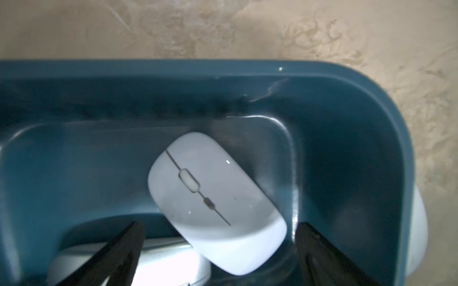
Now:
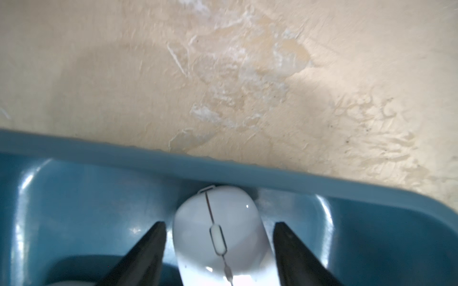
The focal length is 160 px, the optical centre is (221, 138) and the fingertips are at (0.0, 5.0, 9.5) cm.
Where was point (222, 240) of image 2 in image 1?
[193, 179]
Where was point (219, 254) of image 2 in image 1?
[194, 191]
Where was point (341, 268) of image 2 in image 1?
[312, 185]
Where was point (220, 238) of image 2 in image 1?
[190, 179]
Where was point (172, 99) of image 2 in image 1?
[123, 58]
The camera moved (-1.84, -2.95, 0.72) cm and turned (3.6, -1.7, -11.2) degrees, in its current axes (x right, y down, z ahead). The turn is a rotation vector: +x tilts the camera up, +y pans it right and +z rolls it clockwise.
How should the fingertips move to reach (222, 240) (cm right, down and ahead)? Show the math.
Match in image 1: (193, 179)
Lens distortion: small
Without the rotation = (193, 179) rotated by (-3.6, 1.7, 11.2) degrees = (189, 184)
Shift in y = 184 - 240 = -56 px
Pixels from centre = 184 - 138 = 46 px
Depth = (focal length × move down - pixels from centre × move ahead) / shift = (160 × (-2.95) - 46 × 0.72) / (-56) = (-472 - 33.12) / (-56) = -505.12 / (-56) = 9.0 cm
Right of the camera ≈ 0.1 cm
Down from the camera ≈ 5.4 cm
From the fingertips = (right, down, depth) - fingertips = (0.1, 5.4, 9.0) - (0.0, 5.0, 9.5) = (0.1, 0.4, -0.5) cm
Between the fingers? yes
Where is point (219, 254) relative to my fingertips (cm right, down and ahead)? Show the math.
Match in image 1: (194, 191)
Lens distortion: small
Without the rotation = (194, 191) rotated by (-3.6, 1.7, 11.2) degrees = (187, 196)
Shift in y = 196 - 254 = -58 px
Pixels from centre = 196 - 138 = 58 px
Depth = (focal length × move down - pixels from centre × move ahead) / shift = (160 × (-2.95) - 58 × 0.72) / (-58) = (-472 - 41.76) / (-58) = -513.76 / (-58) = 8.9 cm
Right of the camera ≈ -0.1 cm
Down from the camera ≈ 6.0 cm
From the fingertips = (right, down, depth) - fingertips = (-0.1, 6.0, 8.9) - (0.0, 5.0, 9.5) = (-0.1, 1.0, -0.6) cm
Between the fingers? yes
